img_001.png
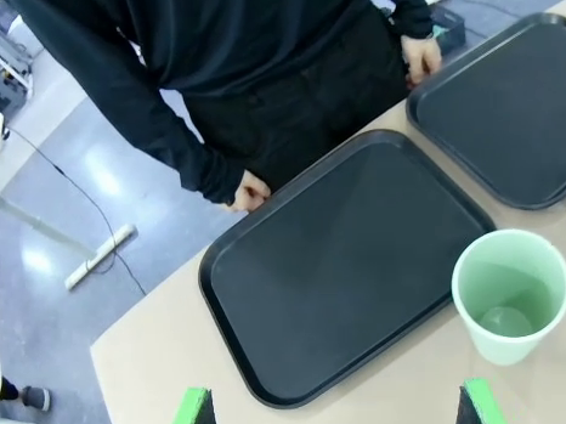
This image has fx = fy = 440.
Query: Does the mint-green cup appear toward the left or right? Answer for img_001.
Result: Right.
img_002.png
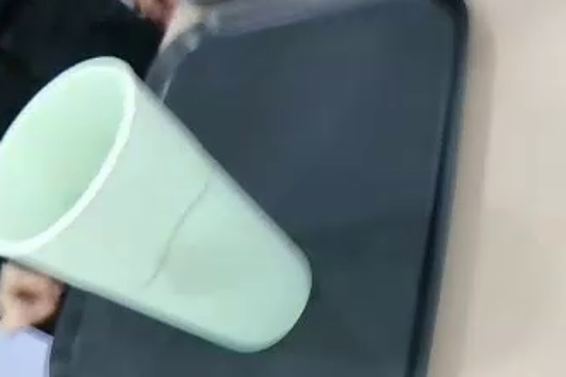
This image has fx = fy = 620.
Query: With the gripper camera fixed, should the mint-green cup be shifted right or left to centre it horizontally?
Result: Right.
